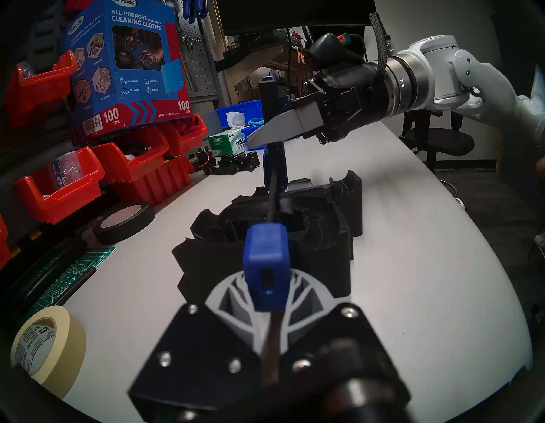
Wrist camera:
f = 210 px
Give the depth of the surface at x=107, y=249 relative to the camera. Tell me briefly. Looking through the camera, the surface at x=107, y=249 is about 29.6 centimeters away.
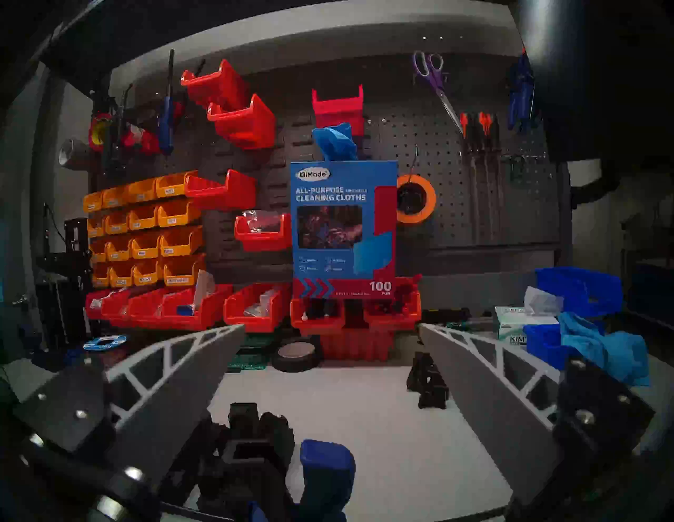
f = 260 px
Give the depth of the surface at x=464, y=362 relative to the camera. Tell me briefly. Looking through the camera, the surface at x=464, y=362 is about 7.6 centimeters away.
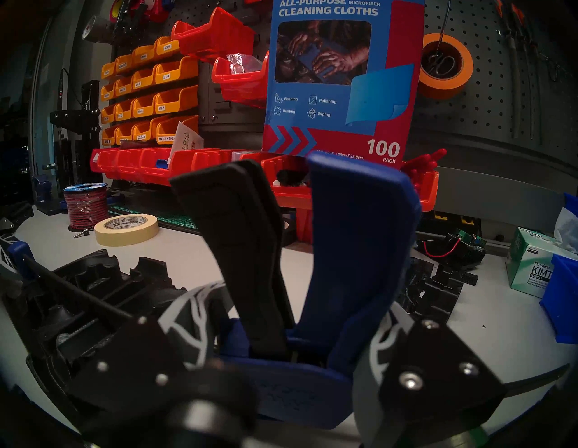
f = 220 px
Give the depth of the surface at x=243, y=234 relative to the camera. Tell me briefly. Looking through the camera, the surface at x=243, y=234 is about 6.4 centimeters away.
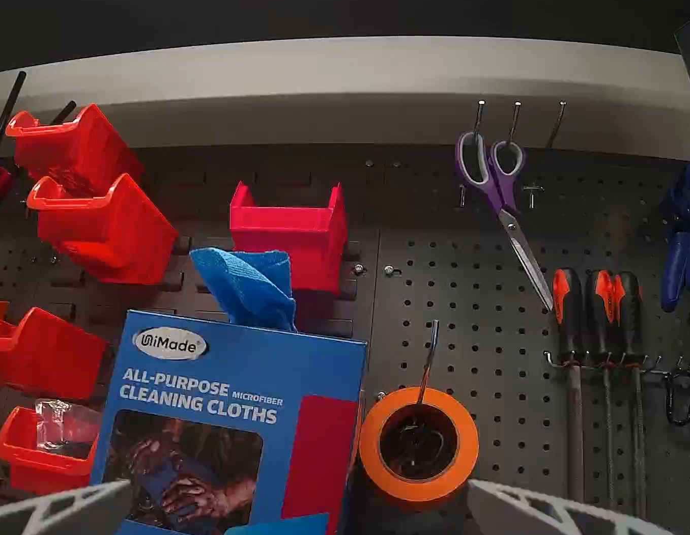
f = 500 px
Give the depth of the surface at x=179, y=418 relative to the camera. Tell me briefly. Looking through the camera, the surface at x=179, y=418 is about 32.1 centimeters away.
